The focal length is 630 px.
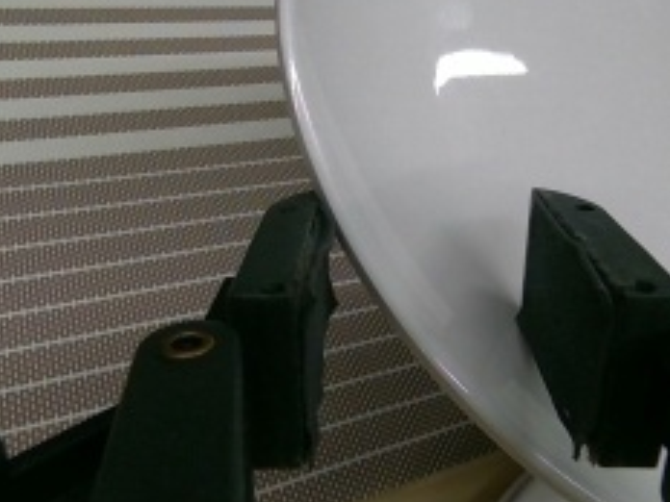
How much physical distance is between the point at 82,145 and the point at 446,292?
0.658 ft

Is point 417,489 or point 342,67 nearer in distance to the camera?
point 342,67

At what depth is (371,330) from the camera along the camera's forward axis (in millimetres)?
238

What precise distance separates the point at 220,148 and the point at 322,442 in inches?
5.04

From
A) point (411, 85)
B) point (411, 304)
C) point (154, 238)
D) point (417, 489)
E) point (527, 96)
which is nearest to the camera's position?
point (411, 304)

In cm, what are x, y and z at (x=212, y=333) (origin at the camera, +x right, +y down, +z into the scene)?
(-1.4, 0.9, 7.4)

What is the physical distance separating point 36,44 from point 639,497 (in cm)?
28.4

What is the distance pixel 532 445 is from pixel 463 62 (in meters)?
0.08

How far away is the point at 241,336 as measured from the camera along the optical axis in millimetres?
76

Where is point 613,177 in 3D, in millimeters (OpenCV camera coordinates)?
(63, -17, 138)

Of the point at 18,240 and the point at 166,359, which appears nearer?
the point at 166,359

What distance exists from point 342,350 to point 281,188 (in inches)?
2.93

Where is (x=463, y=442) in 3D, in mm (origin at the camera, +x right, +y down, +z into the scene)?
(46, 67, 222)

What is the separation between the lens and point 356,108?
0.10 m

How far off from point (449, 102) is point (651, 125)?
0.07 m

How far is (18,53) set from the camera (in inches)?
10.64

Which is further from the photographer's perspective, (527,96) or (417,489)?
(417,489)

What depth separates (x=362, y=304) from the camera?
242 mm

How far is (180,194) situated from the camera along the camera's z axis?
250 millimetres

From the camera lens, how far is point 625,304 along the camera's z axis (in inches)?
2.75

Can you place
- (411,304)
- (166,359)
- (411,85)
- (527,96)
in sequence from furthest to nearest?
(527,96) → (411,85) → (411,304) → (166,359)

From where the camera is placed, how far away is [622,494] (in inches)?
3.27

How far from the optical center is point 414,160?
0.352 feet
